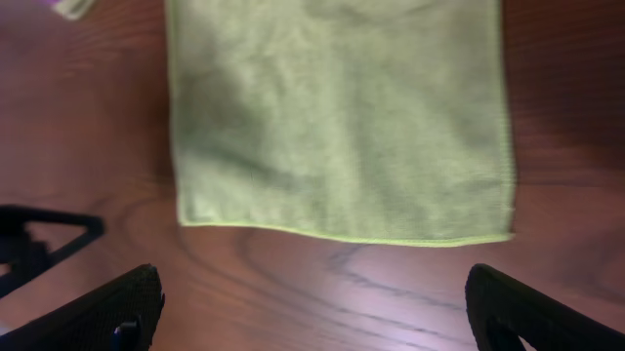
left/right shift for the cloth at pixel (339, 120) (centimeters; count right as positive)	+2.1
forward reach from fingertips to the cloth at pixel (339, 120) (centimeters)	15.6
